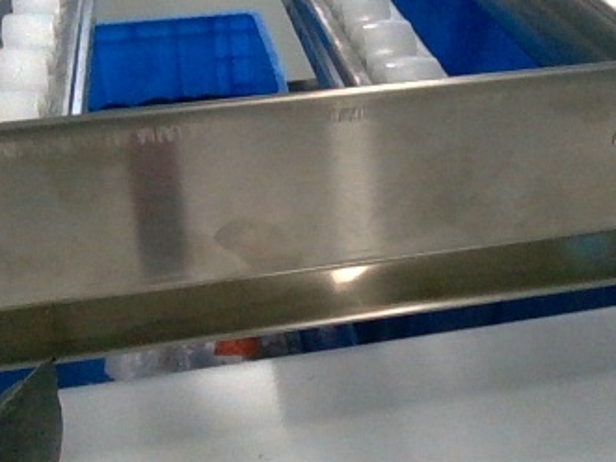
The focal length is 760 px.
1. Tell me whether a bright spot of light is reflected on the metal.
Yes, a bright spot of light is reflected on it.
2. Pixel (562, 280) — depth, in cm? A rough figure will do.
28 cm
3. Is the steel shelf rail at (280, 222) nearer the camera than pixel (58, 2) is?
yes
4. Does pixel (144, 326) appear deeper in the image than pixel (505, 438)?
no
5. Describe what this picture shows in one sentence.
A wide metal beam runs across the view above a pale, smooth surface, with rows of white rollers and blue plastic containers behind it.
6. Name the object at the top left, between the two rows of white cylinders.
A blue plastic bin
